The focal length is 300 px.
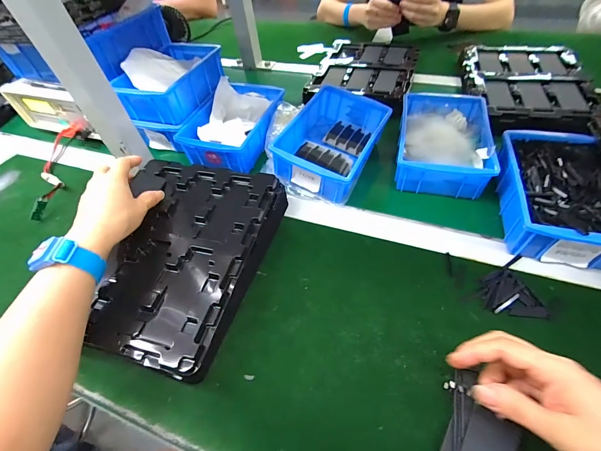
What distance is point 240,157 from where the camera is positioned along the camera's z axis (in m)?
0.500

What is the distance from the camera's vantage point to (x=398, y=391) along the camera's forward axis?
0.303 meters

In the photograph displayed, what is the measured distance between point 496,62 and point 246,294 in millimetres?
722

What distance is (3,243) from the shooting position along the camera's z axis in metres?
0.465

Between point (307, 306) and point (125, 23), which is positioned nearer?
point (307, 306)

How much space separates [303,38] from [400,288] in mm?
796

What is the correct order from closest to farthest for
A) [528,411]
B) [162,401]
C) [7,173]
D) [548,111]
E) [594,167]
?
[528,411], [162,401], [594,167], [548,111], [7,173]

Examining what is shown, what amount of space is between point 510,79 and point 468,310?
530 mm

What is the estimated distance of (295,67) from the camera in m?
0.783

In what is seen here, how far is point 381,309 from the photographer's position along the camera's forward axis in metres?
0.353

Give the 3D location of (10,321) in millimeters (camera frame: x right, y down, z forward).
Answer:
(-242, 80, 249)

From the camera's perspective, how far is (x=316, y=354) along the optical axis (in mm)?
332

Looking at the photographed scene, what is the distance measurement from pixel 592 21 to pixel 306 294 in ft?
3.891

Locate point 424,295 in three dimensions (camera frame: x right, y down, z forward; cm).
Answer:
(15.1, 8.5, 36.2)

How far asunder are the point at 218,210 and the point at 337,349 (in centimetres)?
23.7

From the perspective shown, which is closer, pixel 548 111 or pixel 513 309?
pixel 513 309

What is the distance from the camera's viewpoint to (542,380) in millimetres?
222

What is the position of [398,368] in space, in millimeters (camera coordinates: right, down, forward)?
(103, 151, 315)

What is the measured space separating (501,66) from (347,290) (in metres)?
0.627

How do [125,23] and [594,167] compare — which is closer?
[594,167]

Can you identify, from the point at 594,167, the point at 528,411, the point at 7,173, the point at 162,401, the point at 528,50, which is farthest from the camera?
the point at 528,50

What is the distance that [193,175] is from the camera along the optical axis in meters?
0.456

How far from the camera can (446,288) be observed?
36.6 cm
